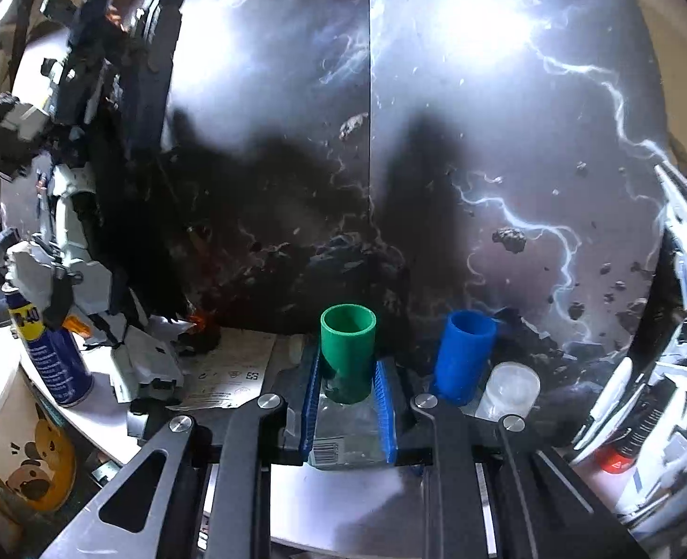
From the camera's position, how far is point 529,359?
110 millimetres

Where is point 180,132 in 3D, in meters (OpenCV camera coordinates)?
(-0.125, -0.112, 0.176)

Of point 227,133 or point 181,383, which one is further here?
point 227,133

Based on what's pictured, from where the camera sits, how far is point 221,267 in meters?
0.207

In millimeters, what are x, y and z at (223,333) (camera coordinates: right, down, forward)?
(-96, 44, 217)

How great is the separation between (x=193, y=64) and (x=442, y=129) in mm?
192

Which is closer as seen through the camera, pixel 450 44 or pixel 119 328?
pixel 450 44

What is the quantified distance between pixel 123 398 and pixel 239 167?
16.3 cm

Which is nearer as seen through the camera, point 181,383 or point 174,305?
point 181,383

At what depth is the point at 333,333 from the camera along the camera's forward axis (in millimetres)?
101

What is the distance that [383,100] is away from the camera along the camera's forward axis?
0.142 metres

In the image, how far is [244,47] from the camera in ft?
0.487

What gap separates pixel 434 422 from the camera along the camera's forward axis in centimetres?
7.0

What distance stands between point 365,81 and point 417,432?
0.178 metres

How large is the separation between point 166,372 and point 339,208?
143 millimetres

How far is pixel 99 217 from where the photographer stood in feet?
0.366

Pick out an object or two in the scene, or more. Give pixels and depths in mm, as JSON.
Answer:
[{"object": "white shelf", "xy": [340, 507], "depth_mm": 101}, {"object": "blue cup", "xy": [465, 355], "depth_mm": 98}, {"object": "green cap", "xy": [347, 351], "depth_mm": 102}]

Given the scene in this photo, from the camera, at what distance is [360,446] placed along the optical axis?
0.107m
